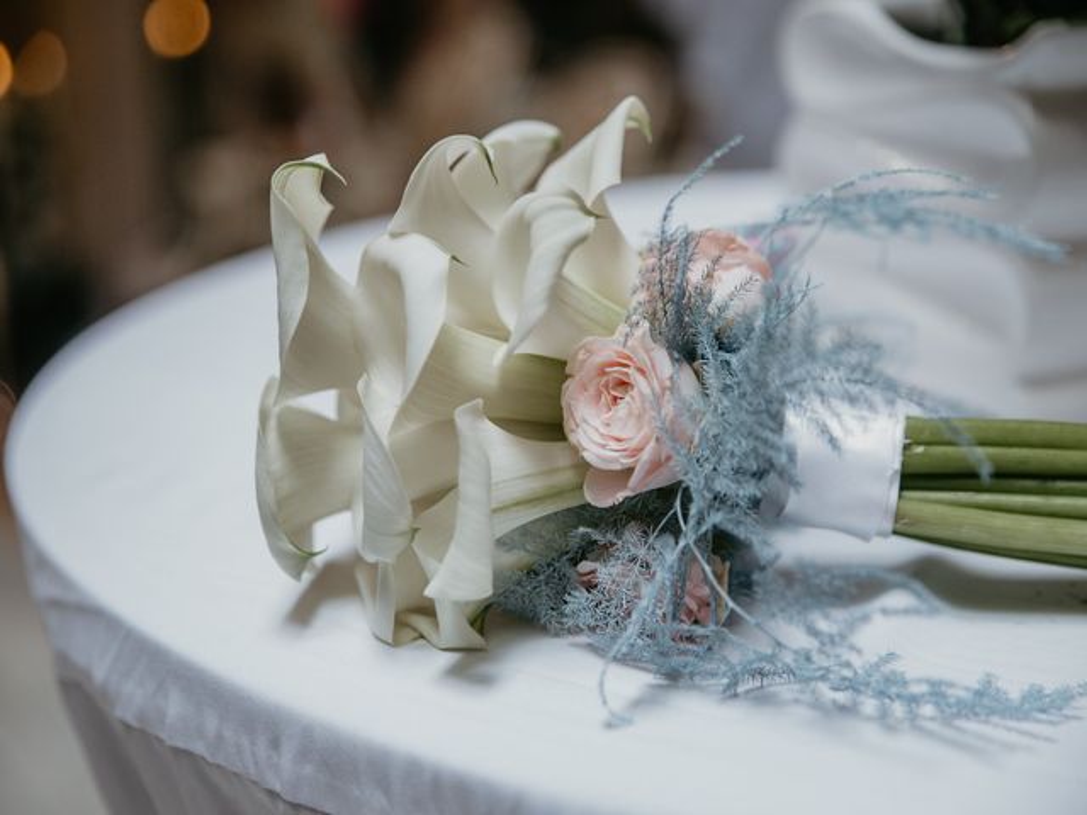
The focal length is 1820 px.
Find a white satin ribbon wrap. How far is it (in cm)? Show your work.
Position in the image: (848, 474)
Endpoints: (822, 527), (875, 413)
Span in the image = sqrt((875 - 822)**2 + (527 - 413)**2) = 126 px
Actual span ~ 4.8 cm
Depth = focal length * actual span / span in the image = 1820 * 4.8 / 126 = 69.3 cm
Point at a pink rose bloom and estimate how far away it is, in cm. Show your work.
Position in the image: (624, 413)
Endpoints: (617, 503), (637, 326)
Span in the image = sqrt((637 - 617)**2 + (503 - 326)**2) = 178 px
Actual span ~ 6.4 cm
Depth = focal length * actual span / span in the image = 1820 * 6.4 / 178 = 65.4 cm
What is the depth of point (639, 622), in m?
0.638
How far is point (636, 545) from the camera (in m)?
0.658
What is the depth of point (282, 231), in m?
0.654
